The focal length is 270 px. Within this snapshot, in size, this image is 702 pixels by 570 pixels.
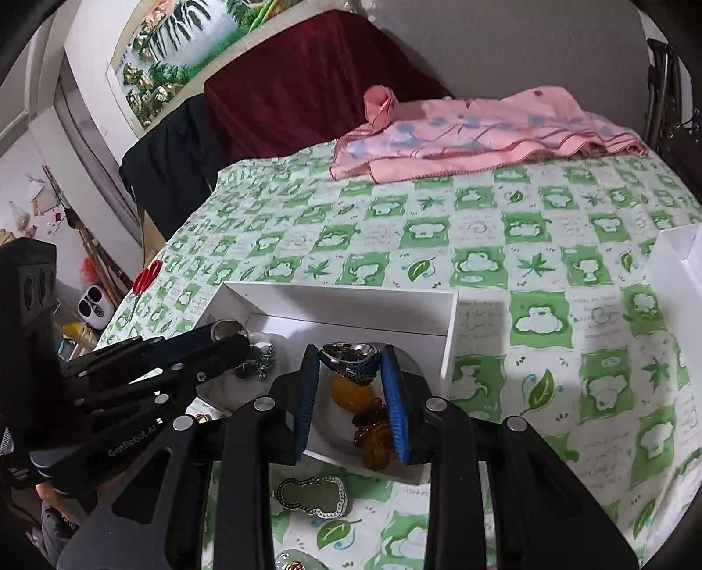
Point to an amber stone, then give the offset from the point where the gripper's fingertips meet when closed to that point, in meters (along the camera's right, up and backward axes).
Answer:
[345, 390], offset (-0.003, -0.022, -0.016)

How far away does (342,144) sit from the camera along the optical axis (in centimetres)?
41.8

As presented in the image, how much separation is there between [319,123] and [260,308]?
0.44 meters

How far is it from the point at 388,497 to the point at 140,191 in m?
1.17

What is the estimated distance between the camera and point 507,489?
0.04m

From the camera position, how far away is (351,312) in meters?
0.17

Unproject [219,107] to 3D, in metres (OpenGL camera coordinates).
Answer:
(-0.322, 0.452, -0.507)

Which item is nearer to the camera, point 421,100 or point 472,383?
point 472,383

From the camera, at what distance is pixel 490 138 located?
27.8cm

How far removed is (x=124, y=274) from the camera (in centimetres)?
193.3

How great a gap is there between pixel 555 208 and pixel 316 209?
274 millimetres

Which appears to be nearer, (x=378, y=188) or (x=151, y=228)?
(x=378, y=188)

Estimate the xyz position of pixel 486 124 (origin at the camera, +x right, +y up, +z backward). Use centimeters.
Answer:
(20.4, 24.1, -30.5)

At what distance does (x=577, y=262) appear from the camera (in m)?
0.15

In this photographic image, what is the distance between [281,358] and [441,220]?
0.604ft

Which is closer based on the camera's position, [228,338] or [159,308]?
[228,338]

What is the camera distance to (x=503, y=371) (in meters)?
0.13

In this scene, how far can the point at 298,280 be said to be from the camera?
25.0 cm
